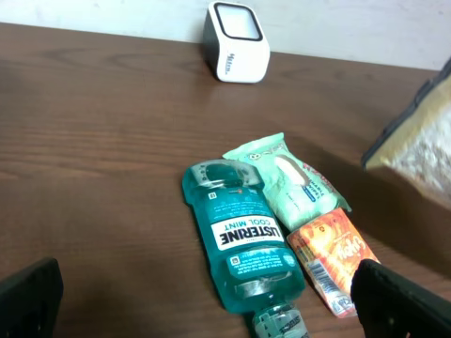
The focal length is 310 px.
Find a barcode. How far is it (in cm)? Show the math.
Pixel: (320, 276)
Edge pixels: (312, 262), (332, 291)
Size in the image = √((332 - 312)² + (291 - 262)²) = 35 px
Physical size ≈ 2.6 cm
Depth = focal length · physical size / size in the image = 310 · 2.6 / 35 = 23.0 cm
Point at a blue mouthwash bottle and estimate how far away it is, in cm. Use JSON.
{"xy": [256, 270], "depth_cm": 21.2}
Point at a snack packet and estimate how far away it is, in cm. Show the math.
Pixel: (331, 249)
Edge pixels: (312, 281), (366, 244)
Size in the image = √((366 - 312)² + (281 - 244)²) = 65 px
Physical size ≈ 5.2 cm
Depth = focal length · physical size / size in the image = 310 · 5.2 / 65 = 24.8 cm
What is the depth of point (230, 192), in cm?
26.3
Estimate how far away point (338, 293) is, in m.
0.233
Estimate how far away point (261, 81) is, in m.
0.524
